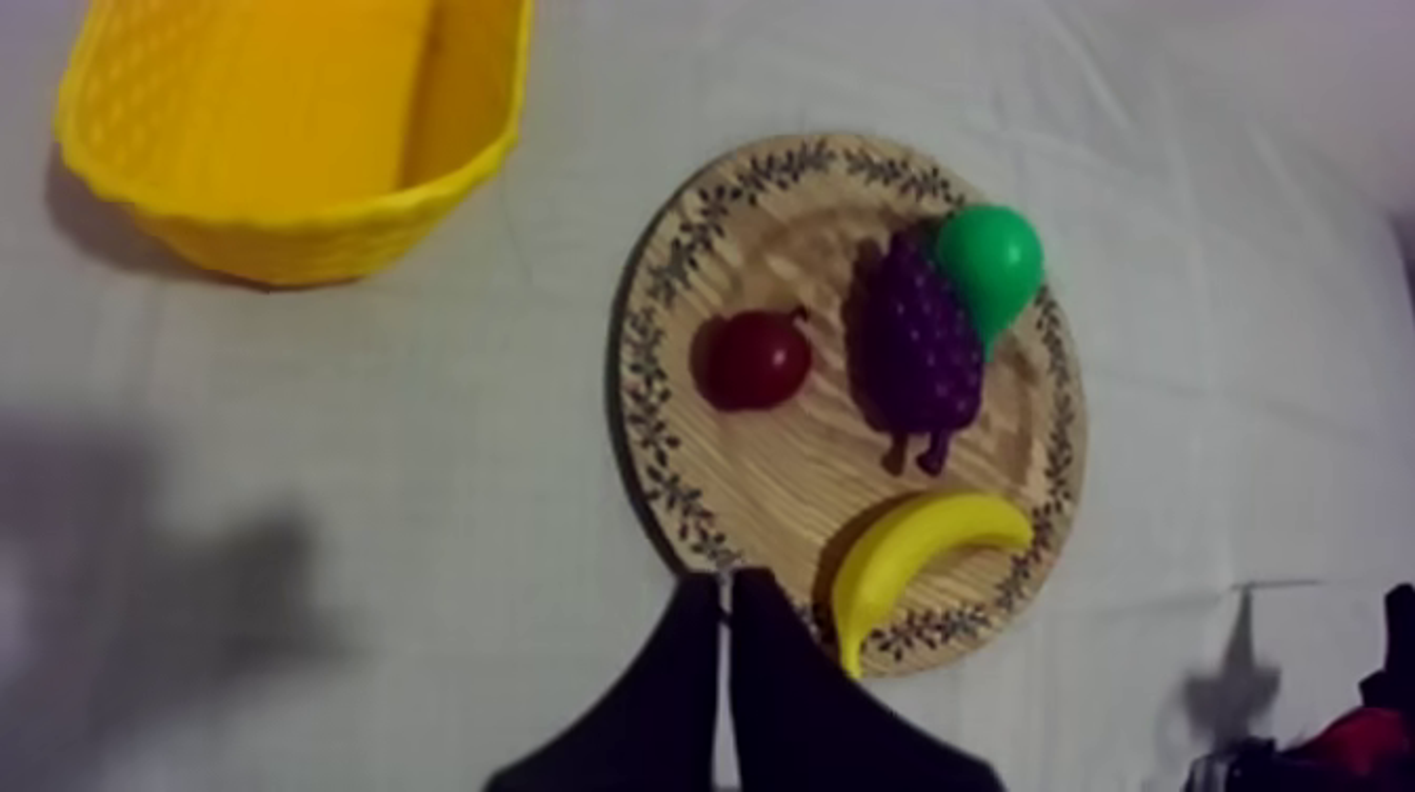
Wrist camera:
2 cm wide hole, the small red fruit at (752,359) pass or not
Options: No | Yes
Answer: No
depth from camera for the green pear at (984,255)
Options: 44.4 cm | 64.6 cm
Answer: 44.4 cm
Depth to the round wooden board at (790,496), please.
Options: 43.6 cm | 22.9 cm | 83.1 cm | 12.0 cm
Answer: 43.6 cm
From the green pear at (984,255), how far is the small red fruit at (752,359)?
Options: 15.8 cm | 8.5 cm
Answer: 15.8 cm
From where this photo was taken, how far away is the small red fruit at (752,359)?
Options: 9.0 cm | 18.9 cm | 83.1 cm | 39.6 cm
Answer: 39.6 cm
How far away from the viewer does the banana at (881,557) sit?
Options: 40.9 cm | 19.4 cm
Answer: 40.9 cm
